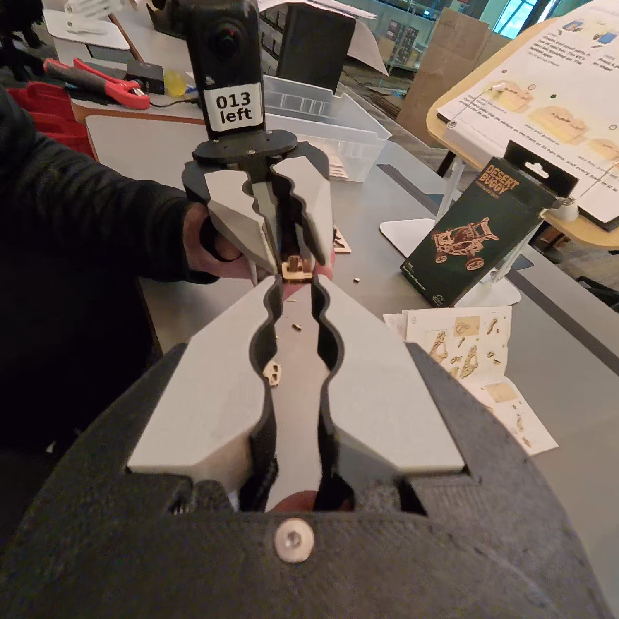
Which is closest to the camera between the grey table at (x=382, y=282) and the surface at (x=361, y=349)? -> The surface at (x=361, y=349)
Which of the surface at (x=384, y=82) or the surface at (x=425, y=160) is the shorter distance from the camera? -> The surface at (x=425, y=160)
Find the distance between the surface at (x=432, y=149) and the camera. -> About 3351 mm
Give me the depth of the surface at (x=1, y=343). -> About 320 mm
Report the depth value at the surface at (x=180, y=132). -> About 620 mm
Distance, the surface at (x=361, y=349) to the surface at (x=384, y=82)? -> About 5726 mm
